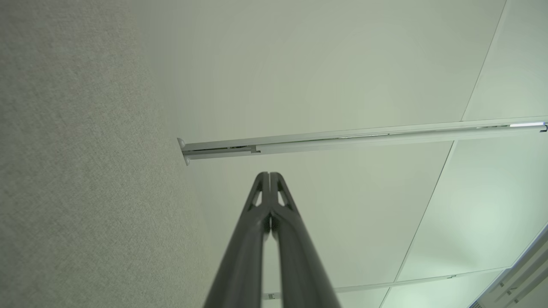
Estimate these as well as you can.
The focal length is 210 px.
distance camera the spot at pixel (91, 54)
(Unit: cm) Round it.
19

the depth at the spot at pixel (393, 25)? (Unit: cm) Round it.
61

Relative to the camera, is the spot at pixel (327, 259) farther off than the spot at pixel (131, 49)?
Yes.

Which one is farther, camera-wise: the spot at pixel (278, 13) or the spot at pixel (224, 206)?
spot at pixel (224, 206)

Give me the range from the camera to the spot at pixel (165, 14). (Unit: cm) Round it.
55

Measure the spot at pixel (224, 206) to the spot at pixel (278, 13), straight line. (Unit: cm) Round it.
73

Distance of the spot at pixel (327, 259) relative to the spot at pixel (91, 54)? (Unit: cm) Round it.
121

